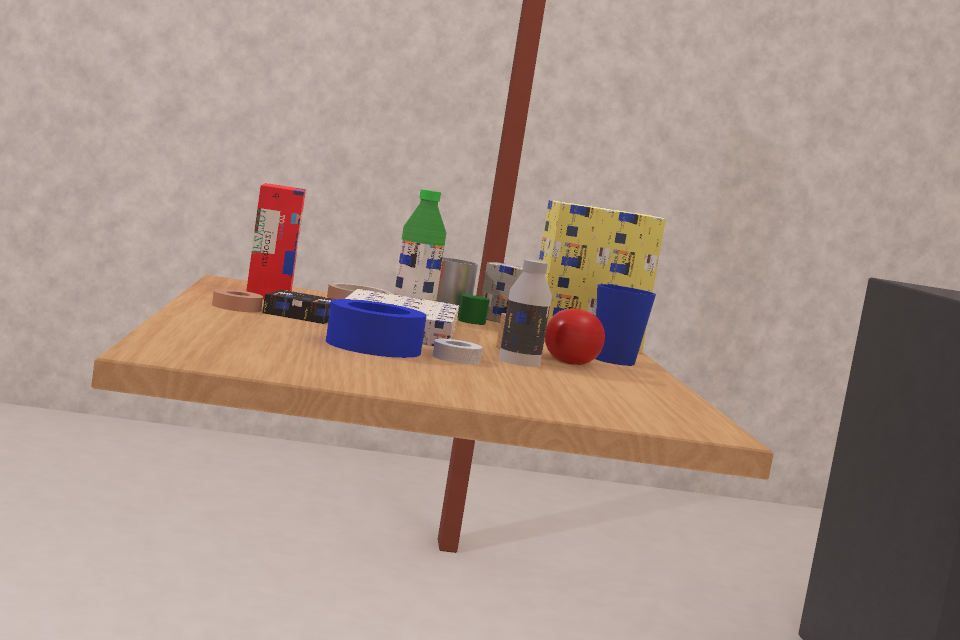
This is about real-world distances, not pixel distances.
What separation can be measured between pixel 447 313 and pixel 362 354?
0.826ft

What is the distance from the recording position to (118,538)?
3095 millimetres

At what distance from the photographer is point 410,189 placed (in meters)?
4.28

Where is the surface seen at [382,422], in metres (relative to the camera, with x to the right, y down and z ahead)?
(-0.095, 0.100, 1.205)

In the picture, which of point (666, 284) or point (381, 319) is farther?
point (666, 284)

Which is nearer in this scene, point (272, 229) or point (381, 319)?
point (381, 319)

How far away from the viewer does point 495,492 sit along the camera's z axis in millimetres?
4099

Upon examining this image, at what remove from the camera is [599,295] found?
167.5 centimetres

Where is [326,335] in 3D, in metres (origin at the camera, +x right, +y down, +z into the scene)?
(-0.183, 0.019, 1.483)

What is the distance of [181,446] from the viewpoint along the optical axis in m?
4.05

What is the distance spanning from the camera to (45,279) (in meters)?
4.20

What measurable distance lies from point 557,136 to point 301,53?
0.92m

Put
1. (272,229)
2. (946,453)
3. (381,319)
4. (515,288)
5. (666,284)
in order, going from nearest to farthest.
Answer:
1. (381,319)
2. (515,288)
3. (272,229)
4. (946,453)
5. (666,284)

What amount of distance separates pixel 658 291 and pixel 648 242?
2650mm

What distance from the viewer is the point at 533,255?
435.5cm

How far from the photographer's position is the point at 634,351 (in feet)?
5.50

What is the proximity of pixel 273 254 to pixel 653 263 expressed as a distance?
1.792 feet
